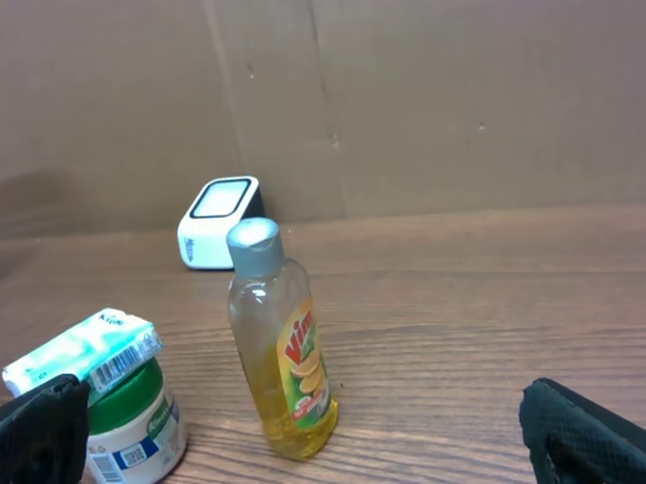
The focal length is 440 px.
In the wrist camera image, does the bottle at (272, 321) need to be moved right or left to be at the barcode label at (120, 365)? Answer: left
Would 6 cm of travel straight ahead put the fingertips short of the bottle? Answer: yes
